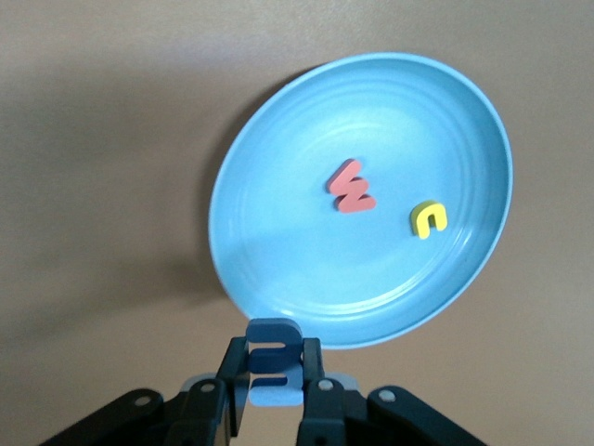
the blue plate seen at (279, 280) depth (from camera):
24.9cm.
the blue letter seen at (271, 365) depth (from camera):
15.1cm.
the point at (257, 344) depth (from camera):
18.0cm.
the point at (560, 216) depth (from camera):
28.8cm.
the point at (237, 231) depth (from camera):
22.1cm.
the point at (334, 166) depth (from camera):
22.6cm.
